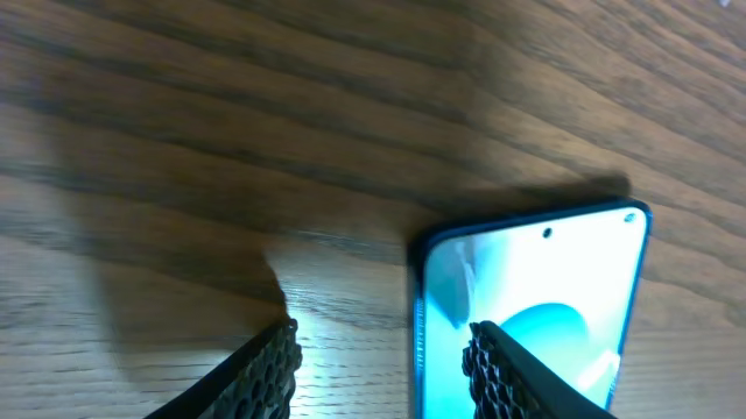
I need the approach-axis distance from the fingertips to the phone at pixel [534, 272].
1.6 centimetres
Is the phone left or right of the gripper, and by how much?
Right by 4.5 centimetres
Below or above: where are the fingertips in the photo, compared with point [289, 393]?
Above
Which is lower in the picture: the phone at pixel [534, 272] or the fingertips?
The fingertips
